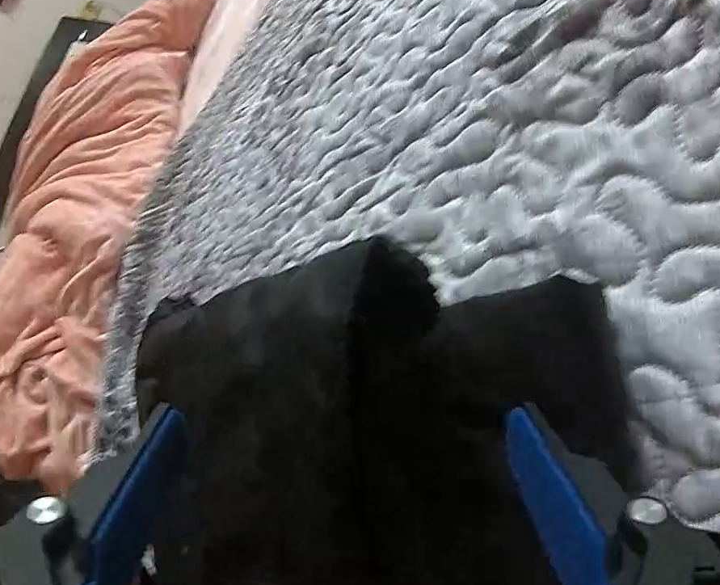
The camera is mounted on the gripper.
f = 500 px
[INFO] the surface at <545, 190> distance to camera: 171 mm
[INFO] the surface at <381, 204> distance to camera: 258 mm
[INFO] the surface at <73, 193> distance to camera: 937 mm
